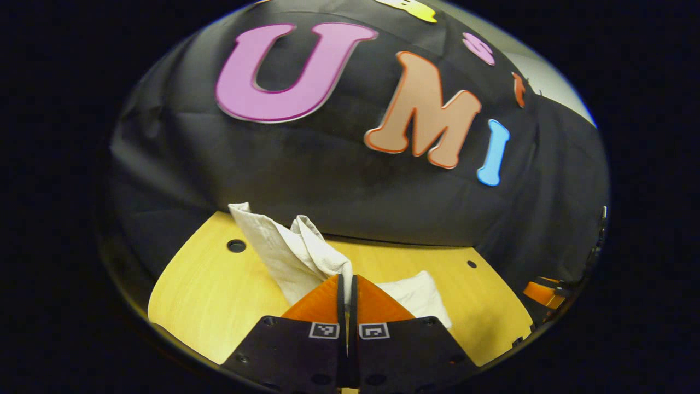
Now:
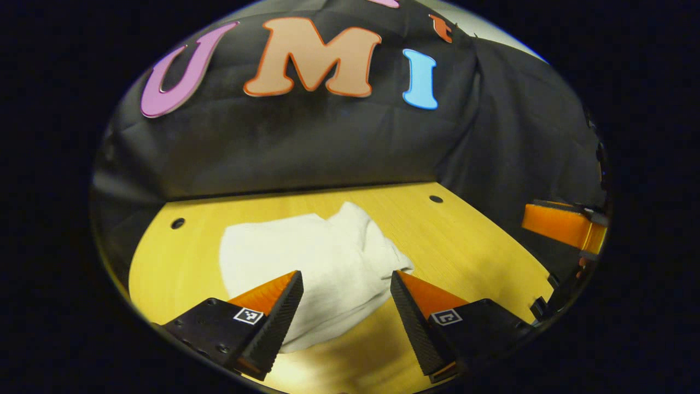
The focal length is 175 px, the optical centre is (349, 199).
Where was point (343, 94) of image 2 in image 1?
[436, 165]
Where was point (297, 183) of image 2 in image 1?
[368, 234]
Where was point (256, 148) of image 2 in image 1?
[349, 197]
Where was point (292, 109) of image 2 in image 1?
[393, 168]
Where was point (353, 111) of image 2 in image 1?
[439, 183]
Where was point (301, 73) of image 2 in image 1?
[417, 135]
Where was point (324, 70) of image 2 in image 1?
[433, 137]
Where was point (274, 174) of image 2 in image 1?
[353, 223]
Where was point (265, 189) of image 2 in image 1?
[338, 233]
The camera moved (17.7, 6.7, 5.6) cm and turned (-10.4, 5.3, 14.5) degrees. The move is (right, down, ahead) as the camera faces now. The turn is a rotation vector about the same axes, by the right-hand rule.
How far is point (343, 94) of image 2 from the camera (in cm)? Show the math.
Match in image 1: (436, 165)
Lens distortion: too large to triangulate
Depth by eye ≈ 36.5 cm
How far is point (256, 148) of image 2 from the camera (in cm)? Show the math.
Match in image 1: (349, 197)
Lens distortion: too large to triangulate
Depth by eye ≈ 37.4 cm
